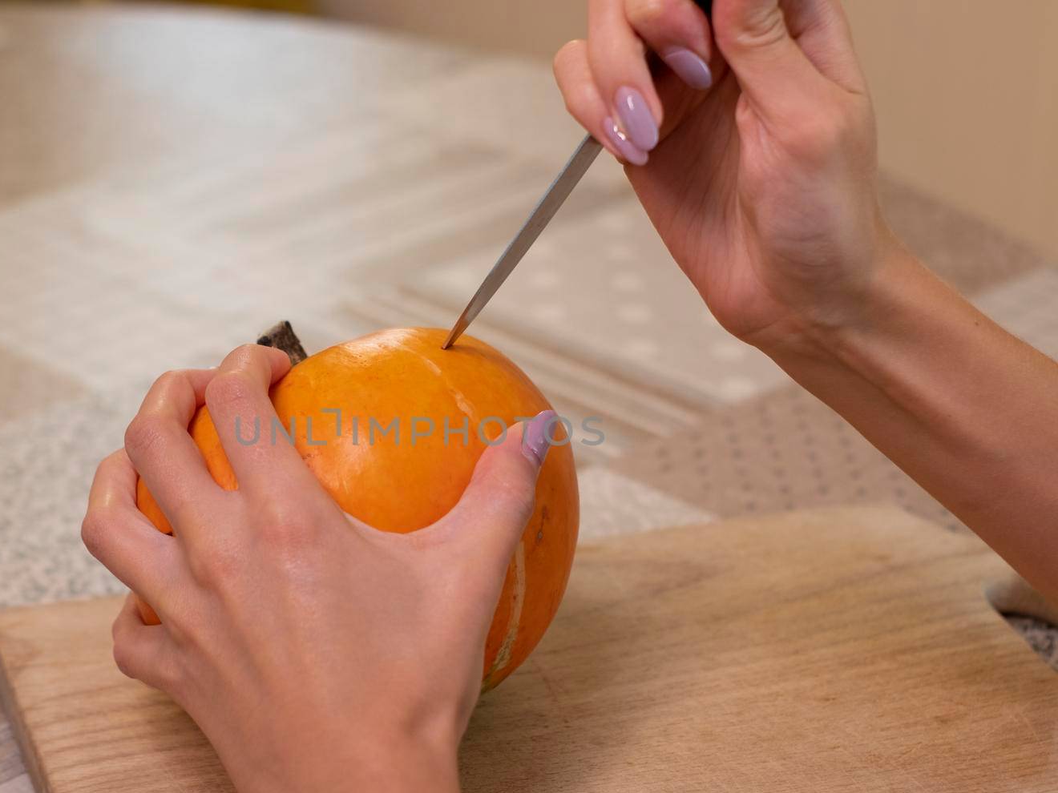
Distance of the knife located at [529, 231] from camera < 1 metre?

Yes

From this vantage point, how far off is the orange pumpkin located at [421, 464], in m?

0.705 metres

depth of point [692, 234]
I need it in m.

0.810 metres

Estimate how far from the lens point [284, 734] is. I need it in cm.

64.5 centimetres

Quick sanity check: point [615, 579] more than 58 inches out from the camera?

No

